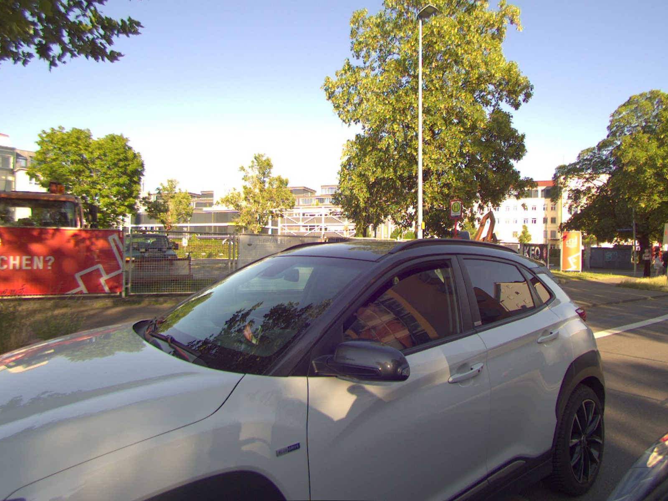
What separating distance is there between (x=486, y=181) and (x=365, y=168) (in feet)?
17.8

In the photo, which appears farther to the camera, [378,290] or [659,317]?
[659,317]

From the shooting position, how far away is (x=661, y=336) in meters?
7.86

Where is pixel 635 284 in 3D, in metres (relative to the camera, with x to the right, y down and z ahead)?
(13.58, 1.47, 18.98)

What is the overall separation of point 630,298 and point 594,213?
2805cm

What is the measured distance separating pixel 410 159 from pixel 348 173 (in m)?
3.11

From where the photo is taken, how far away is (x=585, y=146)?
40.0 metres

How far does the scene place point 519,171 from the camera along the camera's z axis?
1671cm

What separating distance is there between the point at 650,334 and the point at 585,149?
124ft

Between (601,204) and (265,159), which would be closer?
(265,159)

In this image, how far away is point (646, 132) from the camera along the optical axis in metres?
20.9

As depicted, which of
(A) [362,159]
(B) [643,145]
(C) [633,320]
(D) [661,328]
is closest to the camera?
(D) [661,328]

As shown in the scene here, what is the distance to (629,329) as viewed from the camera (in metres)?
8.57

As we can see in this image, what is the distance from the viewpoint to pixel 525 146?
15.3 m

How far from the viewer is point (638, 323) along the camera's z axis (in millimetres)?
9375

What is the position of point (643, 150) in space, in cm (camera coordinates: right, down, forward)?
(1503, -468, 2039)

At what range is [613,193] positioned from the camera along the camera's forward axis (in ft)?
139

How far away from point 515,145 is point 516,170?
1649 millimetres

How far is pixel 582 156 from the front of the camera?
4007cm

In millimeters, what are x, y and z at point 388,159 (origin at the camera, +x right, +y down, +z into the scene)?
(2143, -3454, 16368)

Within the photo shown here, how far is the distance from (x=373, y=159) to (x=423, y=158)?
220 cm

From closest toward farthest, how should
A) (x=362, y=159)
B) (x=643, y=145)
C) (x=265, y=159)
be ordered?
(x=362, y=159)
(x=643, y=145)
(x=265, y=159)

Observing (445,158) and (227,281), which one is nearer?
(227,281)
